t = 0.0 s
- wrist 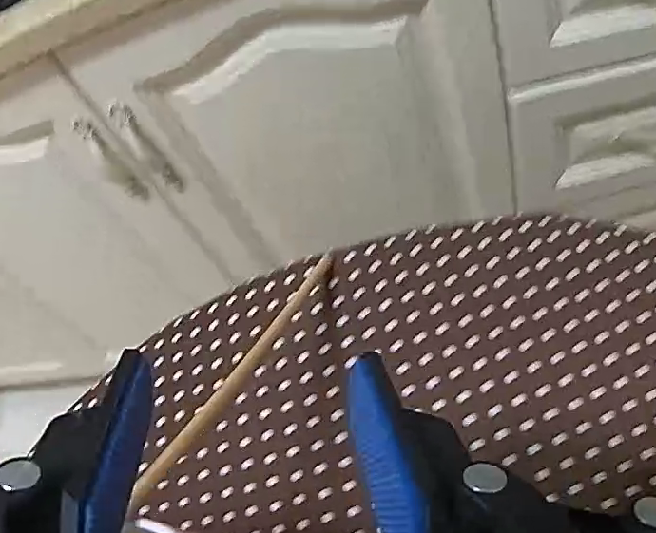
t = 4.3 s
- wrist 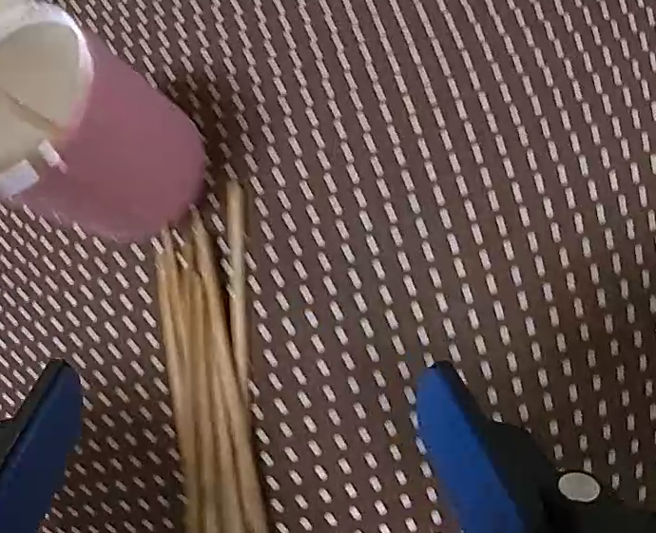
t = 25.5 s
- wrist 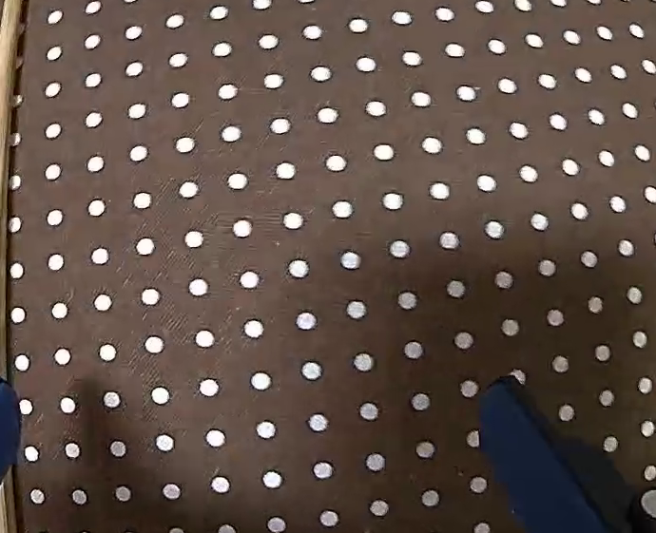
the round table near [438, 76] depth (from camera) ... 140 millimeters.
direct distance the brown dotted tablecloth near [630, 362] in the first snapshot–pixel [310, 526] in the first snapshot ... 160 millimeters.
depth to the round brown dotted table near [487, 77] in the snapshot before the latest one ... 267 millimeters.
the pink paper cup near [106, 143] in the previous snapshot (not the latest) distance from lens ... 211 millimeters.
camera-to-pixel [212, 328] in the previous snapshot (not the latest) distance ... 276 millimeters.
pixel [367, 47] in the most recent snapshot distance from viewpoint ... 140 millimeters.
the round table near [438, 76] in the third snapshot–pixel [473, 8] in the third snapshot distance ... 24 millimeters.
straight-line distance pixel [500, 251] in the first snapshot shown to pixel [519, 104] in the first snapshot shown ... 353 millimeters.
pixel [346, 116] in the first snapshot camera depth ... 582 millimeters.
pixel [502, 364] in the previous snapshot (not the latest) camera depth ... 249 millimeters.
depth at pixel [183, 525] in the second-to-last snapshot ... 267 millimeters.
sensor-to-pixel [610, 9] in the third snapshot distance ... 144 millimeters.
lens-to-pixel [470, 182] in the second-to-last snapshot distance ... 262 millimeters.
